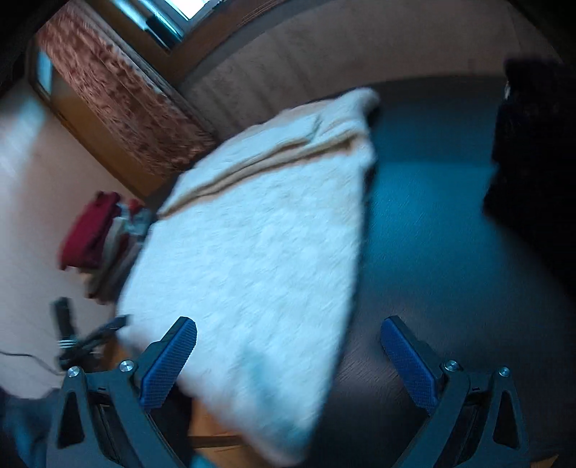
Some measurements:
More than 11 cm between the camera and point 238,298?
Yes
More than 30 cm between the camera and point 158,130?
Yes
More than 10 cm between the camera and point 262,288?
Yes
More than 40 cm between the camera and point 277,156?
No
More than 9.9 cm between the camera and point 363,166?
Yes
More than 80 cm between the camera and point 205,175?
No
